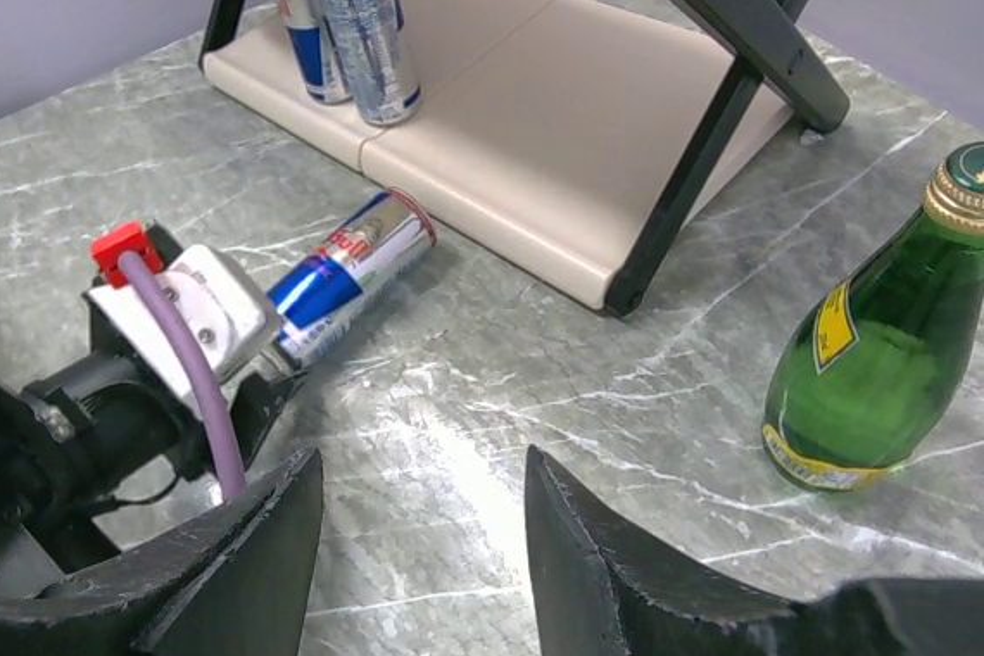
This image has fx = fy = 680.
<question>With the camera's leftward direction counted as positive, is the sideways correction the gripper needs to line up with the gold cap seen at (955,190) positive or negative?
a: positive
b: negative</question>
<answer>b</answer>
<question>Say the gold cap seen at (955,190) is blown leftward. Does it drift toward the edge or the middle of the image?
a: the middle
b: the edge</question>
<answer>a</answer>
